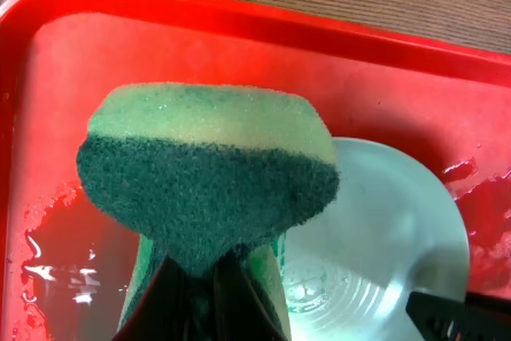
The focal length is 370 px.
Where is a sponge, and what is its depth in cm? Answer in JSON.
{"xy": [206, 157], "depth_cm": 7.2}
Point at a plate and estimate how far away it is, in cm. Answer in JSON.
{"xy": [381, 248], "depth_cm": 22.0}
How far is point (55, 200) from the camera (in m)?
0.192
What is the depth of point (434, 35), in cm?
20.3
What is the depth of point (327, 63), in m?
0.195
